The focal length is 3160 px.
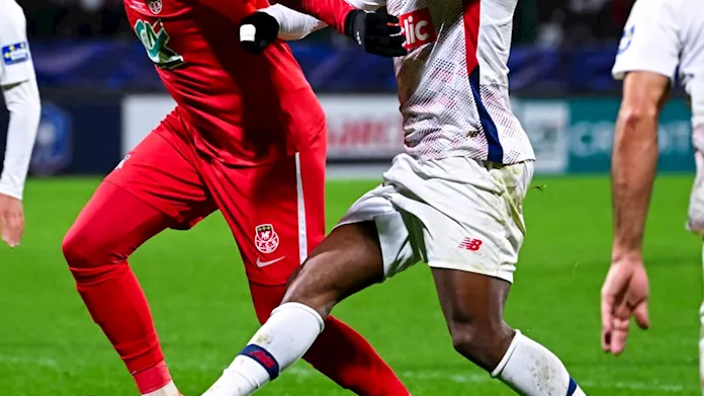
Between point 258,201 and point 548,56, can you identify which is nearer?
point 258,201

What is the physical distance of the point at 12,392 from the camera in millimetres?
16233

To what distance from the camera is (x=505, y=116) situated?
10.9 metres

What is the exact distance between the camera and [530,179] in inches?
442

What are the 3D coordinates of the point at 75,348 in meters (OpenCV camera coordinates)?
(-1.66, 0.90, 18.92)

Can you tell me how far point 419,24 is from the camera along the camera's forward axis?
11.0 meters

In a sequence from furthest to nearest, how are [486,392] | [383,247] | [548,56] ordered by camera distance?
[548,56], [486,392], [383,247]

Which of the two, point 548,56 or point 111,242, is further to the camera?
point 548,56

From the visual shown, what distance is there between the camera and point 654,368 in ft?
57.7

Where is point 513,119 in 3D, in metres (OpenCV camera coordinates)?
(0.55, -0.27, 10.85)

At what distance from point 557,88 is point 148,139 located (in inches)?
1116

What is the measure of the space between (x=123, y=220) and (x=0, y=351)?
6743 mm

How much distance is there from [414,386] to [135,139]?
21.6 metres

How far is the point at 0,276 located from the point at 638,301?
17.3 meters

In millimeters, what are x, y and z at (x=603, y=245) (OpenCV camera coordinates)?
(2288, 432, 28841)

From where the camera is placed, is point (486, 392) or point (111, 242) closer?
point (111, 242)

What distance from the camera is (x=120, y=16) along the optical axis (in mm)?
40187

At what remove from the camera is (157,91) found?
124ft

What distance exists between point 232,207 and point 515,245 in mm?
1450

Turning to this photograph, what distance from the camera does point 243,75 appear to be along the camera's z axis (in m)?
11.9

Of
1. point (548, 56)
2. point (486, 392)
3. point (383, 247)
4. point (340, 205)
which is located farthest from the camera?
point (548, 56)

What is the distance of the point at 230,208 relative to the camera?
473 inches

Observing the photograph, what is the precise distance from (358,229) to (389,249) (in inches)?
5.3
